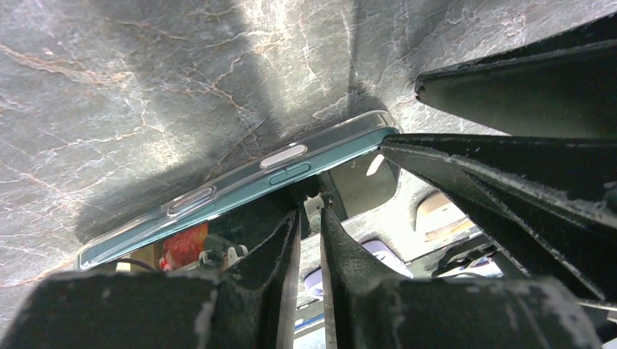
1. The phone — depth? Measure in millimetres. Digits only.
128
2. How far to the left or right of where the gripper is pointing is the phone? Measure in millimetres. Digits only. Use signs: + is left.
-11
